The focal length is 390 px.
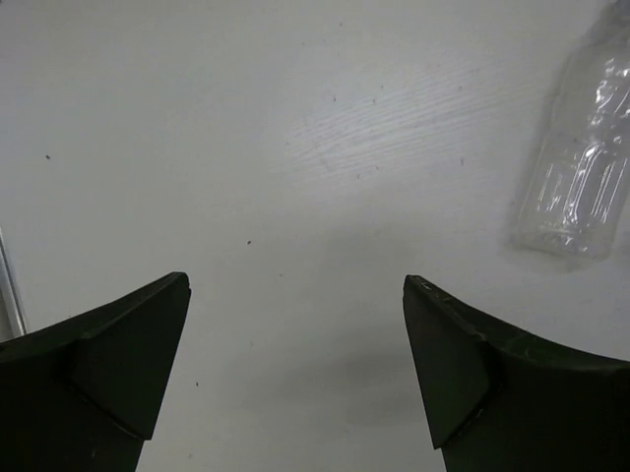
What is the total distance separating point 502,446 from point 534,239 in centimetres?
29.5

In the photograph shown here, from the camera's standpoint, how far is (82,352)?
0.271 feet

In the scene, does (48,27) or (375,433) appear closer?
(375,433)

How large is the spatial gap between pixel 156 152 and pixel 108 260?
124 millimetres

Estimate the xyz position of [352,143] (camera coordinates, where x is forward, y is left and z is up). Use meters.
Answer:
(0.348, -0.041, 0.087)

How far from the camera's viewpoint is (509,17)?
0.316m

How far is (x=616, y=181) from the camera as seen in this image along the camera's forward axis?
0.309 meters

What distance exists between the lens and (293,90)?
0.355m

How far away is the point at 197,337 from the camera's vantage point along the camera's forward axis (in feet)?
1.279

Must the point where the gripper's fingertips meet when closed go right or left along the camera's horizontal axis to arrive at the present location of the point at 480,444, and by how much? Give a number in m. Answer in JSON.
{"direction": "right", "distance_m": 0.043}

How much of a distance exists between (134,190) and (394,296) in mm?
278

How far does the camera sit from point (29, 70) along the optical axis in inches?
16.05

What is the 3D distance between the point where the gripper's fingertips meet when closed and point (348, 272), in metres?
0.212

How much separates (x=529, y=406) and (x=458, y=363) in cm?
3.0

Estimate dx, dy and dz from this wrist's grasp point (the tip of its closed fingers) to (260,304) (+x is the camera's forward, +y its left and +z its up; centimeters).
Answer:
(22.5, 4.0, -4.6)

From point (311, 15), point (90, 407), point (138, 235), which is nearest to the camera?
point (90, 407)

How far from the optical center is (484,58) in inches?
12.68

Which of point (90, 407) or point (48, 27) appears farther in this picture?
point (48, 27)

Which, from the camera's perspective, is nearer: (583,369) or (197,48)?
(583,369)

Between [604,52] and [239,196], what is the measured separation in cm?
32.7

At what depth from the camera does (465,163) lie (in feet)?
1.084

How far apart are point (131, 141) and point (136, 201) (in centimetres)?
6.1

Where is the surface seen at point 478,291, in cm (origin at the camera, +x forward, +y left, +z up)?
(33.5, -14.9, -4.5)

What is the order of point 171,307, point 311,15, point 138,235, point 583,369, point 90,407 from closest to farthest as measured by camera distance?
point 583,369, point 90,407, point 171,307, point 311,15, point 138,235

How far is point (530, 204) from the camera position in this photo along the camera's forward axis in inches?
12.71

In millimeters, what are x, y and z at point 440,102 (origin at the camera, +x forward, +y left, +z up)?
(331, -115, 118)

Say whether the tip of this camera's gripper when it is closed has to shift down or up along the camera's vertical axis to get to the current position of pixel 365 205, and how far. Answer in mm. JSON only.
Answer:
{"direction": "up", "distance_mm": 48}
